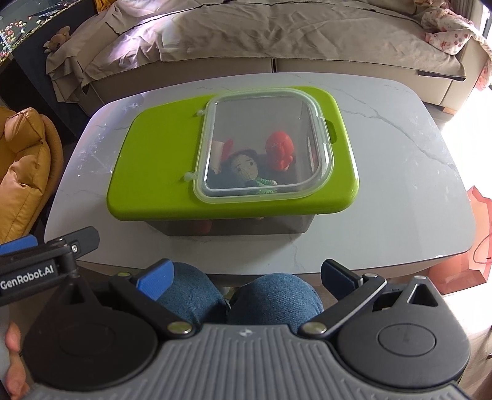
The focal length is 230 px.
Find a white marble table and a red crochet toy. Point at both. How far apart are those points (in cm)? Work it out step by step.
White marble table: at (400, 185), depth ≈ 42.7 cm
Red crochet toy: at (279, 151), depth ≈ 30.4 cm
Difference in the image plane ≈ 29.9 cm
Depth difference = 42.7 − 30.4 = 12.3 cm
Total distance = √(difference in the image plane² + depth difference²) = √(29.9² + 12.3²) = 32.3 cm
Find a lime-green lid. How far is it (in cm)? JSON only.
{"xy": [160, 160], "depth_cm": 33.1}
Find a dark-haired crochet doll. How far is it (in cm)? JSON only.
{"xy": [244, 168], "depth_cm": 30.1}
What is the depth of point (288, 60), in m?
0.933
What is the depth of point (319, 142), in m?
0.296
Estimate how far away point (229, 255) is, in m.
0.414
